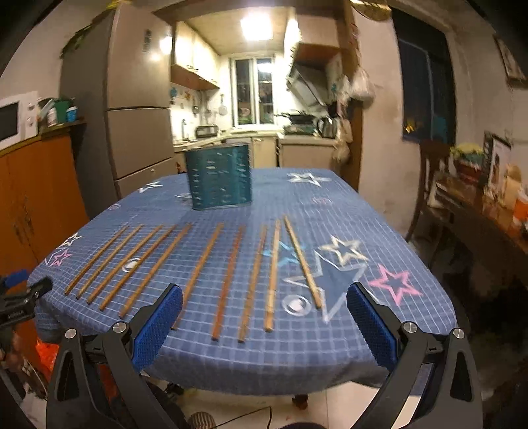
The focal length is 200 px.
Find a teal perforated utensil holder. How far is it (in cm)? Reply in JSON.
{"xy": [219, 177], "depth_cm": 43.2}
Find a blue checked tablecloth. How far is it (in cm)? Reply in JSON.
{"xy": [346, 211], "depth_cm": 41.6}
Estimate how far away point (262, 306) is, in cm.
20.8
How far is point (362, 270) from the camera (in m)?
0.247
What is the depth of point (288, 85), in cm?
274.9
